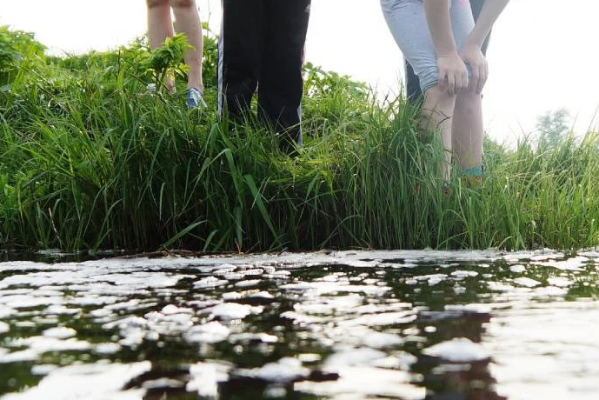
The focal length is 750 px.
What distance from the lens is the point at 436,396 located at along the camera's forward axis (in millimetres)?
871

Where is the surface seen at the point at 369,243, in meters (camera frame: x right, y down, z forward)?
(0.27, 0.17, 2.90)

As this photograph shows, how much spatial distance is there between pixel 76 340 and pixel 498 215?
2.03 metres

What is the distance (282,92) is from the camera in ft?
11.1

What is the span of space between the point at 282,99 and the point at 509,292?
6.46 feet

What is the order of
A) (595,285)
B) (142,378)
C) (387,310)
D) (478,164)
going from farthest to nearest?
(478,164) → (595,285) → (387,310) → (142,378)

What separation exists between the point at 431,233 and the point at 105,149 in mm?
1378

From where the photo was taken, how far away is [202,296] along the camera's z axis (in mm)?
1669

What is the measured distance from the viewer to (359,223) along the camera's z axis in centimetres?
298

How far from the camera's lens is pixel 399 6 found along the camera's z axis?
3.13m

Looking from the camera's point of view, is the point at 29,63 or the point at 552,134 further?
the point at 29,63

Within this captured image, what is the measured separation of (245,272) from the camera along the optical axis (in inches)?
82.5

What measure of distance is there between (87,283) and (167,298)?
1.22ft

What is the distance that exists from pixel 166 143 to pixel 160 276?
1.06 meters

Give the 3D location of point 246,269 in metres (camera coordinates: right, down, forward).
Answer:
(-0.15, 0.20, 2.19)

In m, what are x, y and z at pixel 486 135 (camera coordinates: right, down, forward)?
(1.20, -0.41, 4.73)

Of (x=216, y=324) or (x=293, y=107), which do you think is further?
(x=293, y=107)

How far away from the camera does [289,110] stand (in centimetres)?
341

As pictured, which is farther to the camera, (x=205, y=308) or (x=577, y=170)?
(x=577, y=170)

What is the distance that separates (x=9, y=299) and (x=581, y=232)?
219 centimetres

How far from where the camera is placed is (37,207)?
3.18m

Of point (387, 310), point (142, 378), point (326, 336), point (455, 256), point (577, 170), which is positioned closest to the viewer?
point (142, 378)

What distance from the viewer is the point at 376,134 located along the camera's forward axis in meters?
3.04
